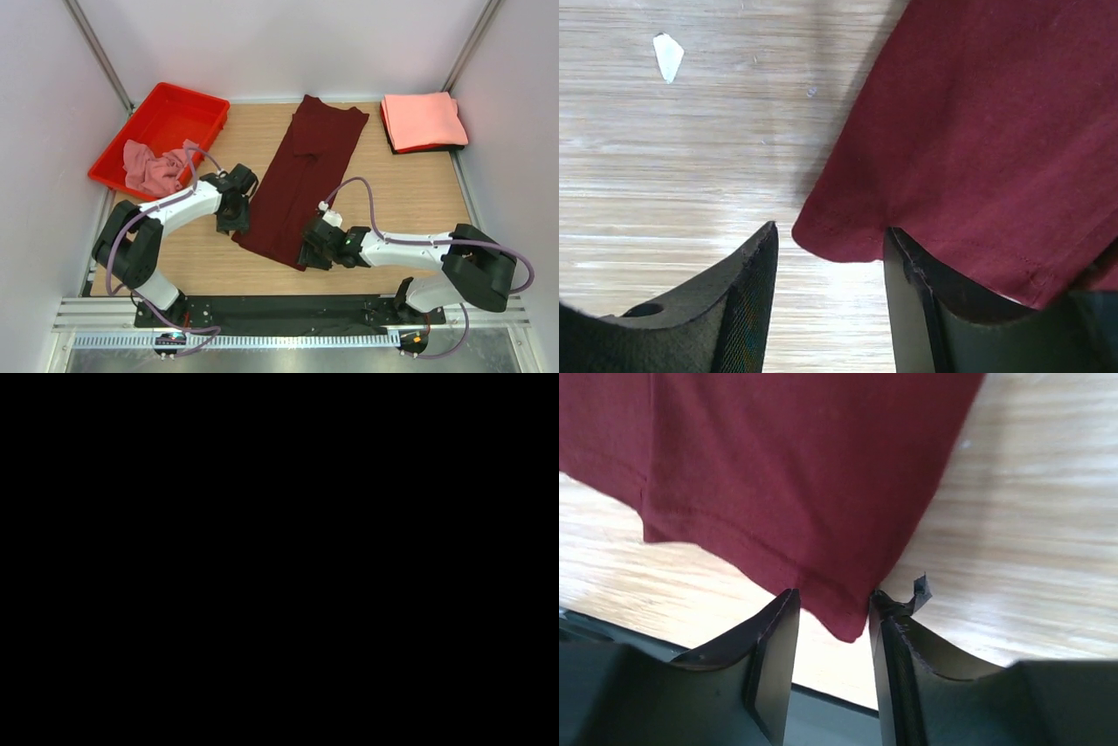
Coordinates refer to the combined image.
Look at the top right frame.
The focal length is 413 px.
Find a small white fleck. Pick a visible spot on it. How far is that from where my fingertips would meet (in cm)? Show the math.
Where the fingertips would meet: at (833, 231), depth ≈ 14.9 cm
Small white fleck: at (667, 55), depth ≈ 13.2 cm
Forward = object depth - fingertip depth = 13.2 - 14.9 = -1.7 cm
Right of the fingertips ≈ -5.3 cm
Down from the fingertips ≈ -5.9 cm
Total distance = √(forward² + right² + down²) = √((-1.7)² + (-5.3)² + (-5.9)²) = 8.1 cm
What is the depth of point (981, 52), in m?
0.131
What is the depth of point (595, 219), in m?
0.177
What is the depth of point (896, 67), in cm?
13.4
